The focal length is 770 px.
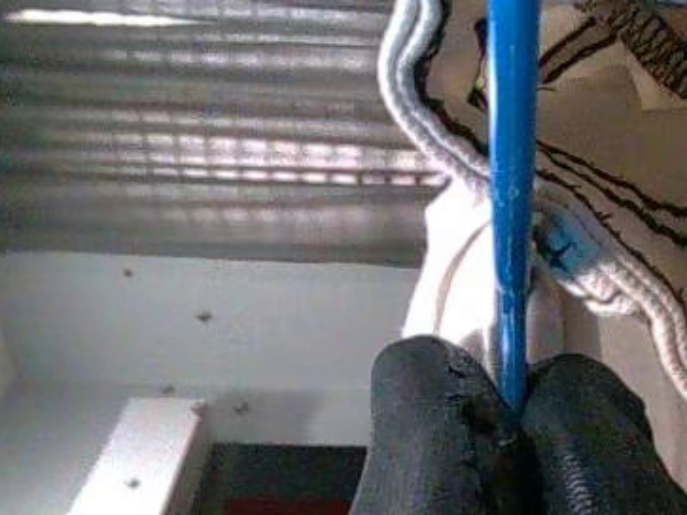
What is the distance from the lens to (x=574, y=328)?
0.092 metres

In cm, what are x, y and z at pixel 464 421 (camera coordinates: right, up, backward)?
(1.1, -1.5, -7.0)

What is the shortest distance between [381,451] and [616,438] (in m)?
0.022

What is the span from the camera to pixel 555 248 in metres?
0.094

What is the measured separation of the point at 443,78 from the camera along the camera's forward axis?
0.085 meters

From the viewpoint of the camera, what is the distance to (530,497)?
0.217 ft

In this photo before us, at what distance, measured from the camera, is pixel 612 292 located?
92mm

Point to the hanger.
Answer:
(513, 108)

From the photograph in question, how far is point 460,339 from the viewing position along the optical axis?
9.5cm

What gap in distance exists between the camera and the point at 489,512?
2.36 inches

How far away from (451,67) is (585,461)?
0.044m

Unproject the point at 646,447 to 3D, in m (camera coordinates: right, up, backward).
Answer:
(0.028, -0.018, -0.068)

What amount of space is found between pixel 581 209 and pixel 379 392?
0.117ft

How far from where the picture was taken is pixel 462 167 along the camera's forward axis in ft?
0.309
